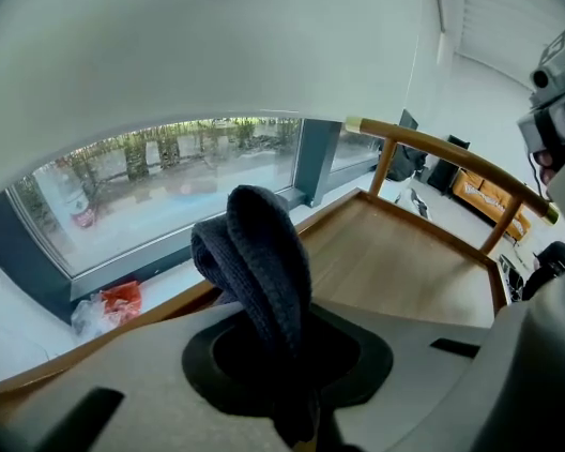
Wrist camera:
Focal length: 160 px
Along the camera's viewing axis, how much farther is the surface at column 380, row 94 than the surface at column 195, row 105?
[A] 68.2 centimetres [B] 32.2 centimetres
[B]
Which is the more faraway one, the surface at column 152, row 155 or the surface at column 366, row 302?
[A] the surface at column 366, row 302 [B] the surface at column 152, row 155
[B]
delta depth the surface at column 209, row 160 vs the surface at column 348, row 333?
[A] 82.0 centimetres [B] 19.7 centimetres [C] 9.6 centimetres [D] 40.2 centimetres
[D]
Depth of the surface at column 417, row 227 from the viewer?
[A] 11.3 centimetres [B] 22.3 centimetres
[B]
